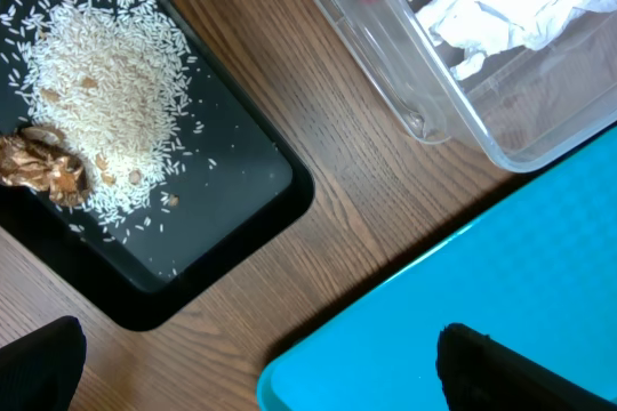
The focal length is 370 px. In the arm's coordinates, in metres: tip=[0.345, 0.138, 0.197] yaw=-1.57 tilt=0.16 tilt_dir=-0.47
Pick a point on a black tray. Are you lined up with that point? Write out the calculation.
Black tray: at (245, 199)
Where the gripper would land: (244, 169)
Gap right in the picture ~ 0.001 m
Gap up in the picture ~ -0.024 m
Picture right, in the arm's axes = (cos(yaw), sin(yaw)) = (cos(-1.57), sin(-1.57)) = (0.001, -1.000)
Picture up, in the arm's axes = (-sin(yaw), cos(yaw)) = (1.000, 0.001)
Move = gap right * picture right + gap up * picture up = 0.001 * (0.001, -1.000) + (-0.024) * (1.000, 0.001) = (-0.024, -0.001) m
New position = tip + move = (0.345, 0.138) + (-0.024, -0.001) = (0.321, 0.137) m
Length of the move = sqrt((-0.024)**2 + (-0.001)**2) = 0.024 m
Lined up (within 0.02 m)? 0.024 >= 0.02, so no
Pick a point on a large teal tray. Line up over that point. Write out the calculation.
Large teal tray: at (521, 277)
Where the gripper would land: (244, 169)
Gap right in the picture ~ 0.251 m
Gap up in the picture ~ -0.101 m
Picture right, in the arm's axes = (cos(yaw), sin(yaw)) = (cos(-1.57), sin(-1.57)) = (0.001, -1.000)
Picture up, in the arm's axes = (-sin(yaw), cos(yaw)) = (1.000, 0.001)
Move = gap right * picture right + gap up * picture up = 0.251 * (0.001, -1.000) + (-0.101) * (1.000, 0.001) = (-0.101, -0.251) m
New position = tip + move = (0.345, 0.138) + (-0.101, -0.251) = (0.244, -0.113) m
Length of the move = sqrt((-0.101)**2 + (-0.251)**2) = 0.271 m
Lined up to begin with (within 0.02 m)? 0.271 >= 0.02, so no
